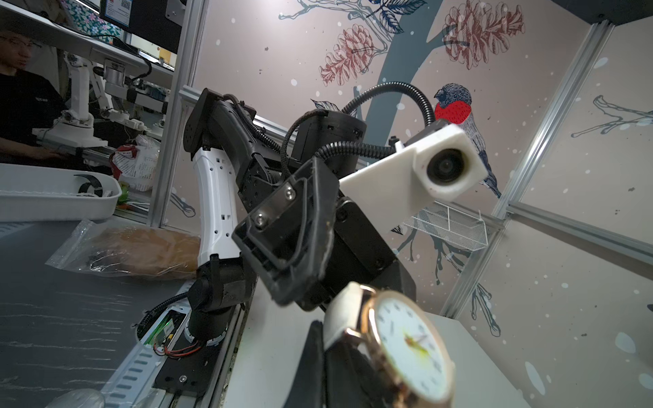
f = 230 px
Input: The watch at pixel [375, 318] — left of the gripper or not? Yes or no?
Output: No
